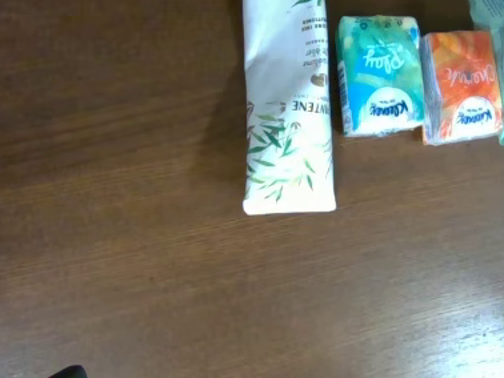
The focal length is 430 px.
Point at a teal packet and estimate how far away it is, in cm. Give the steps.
Pixel: (380, 79)
Edge pixels: (339, 77), (421, 71)
Size in pixels = sqrt((421 - 339)**2 + (77 - 71)**2) = 82 px
Actual size ~ 5.5 cm
Depth = focal length * actual size / size in pixels = 430 * 5.5 / 82 = 28.8 cm
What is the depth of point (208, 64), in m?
0.289
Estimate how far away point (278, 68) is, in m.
0.270
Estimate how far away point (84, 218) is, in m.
0.281
